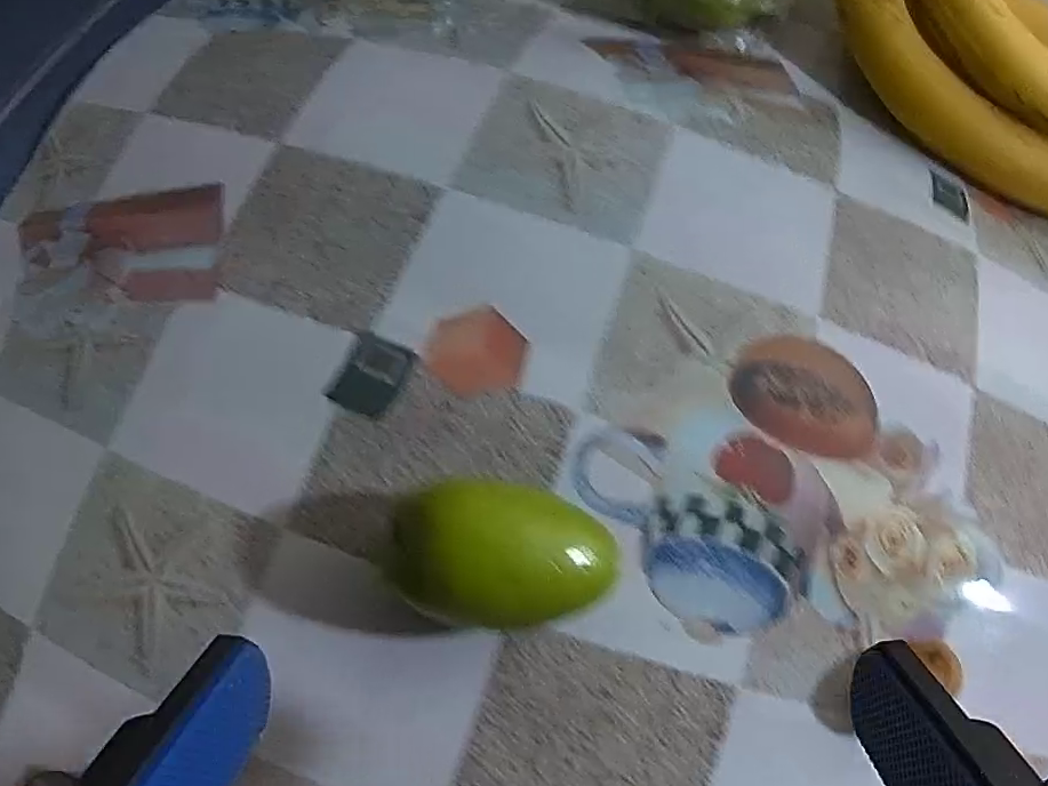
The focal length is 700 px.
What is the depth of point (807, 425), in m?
0.211
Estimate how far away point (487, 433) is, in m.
0.200
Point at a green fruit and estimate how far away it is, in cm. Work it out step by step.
Location: (500, 556)
Opposite edges: (390, 541), (617, 571)
Apparent span = sqrt((617 - 390)^2 + (571 - 541)^2) = 229 px
Actual span: about 5.4 cm
Distance from the camera = focal length * actual span / apparent span = 700 * 5.4 / 229 = 16.5 cm
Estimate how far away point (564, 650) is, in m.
0.181
